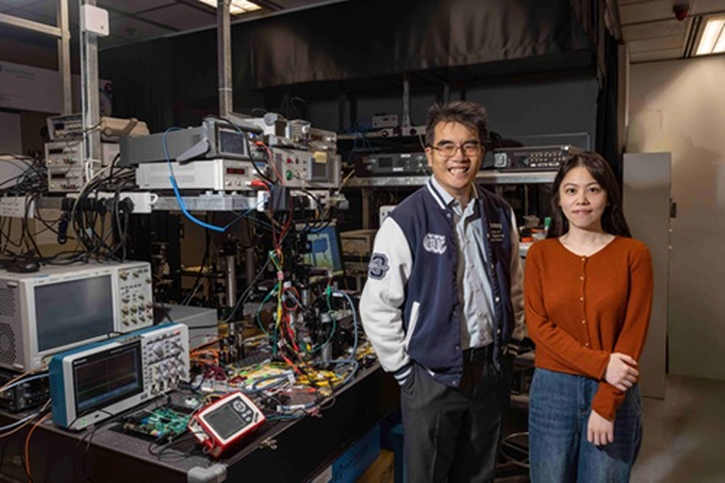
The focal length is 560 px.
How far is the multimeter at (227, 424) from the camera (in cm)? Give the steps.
Edge pixels: (198, 441), (253, 401)
Physical size: about 16.5 cm
Size in pixels = sqrt((253 - 198)^2 + (441 - 401)^2) = 68 px
Distance from the camera = focal length * physical size / size in pixels = 560 * 16.5 / 68 = 135.9 cm
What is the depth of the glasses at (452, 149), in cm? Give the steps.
Edge pixels: (432, 148), (481, 147)
Physical size: about 15.4 cm
Size in pixels = sqrt((481 - 432)^2 + (148 - 147)^2) = 49 px
Distance from the camera = focal length * physical size / size in pixels = 560 * 15.4 / 49 = 176.0 cm
